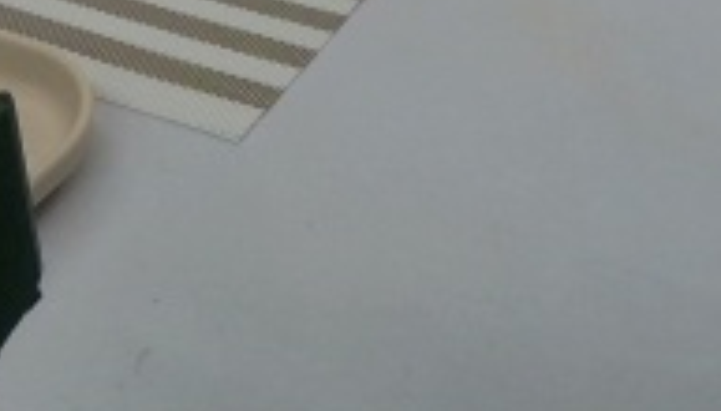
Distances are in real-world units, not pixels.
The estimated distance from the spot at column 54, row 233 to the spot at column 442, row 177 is 9.4 centimetres.
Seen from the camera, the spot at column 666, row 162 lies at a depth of 21.7 centimetres.
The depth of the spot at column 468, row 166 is 21.2 centimetres.
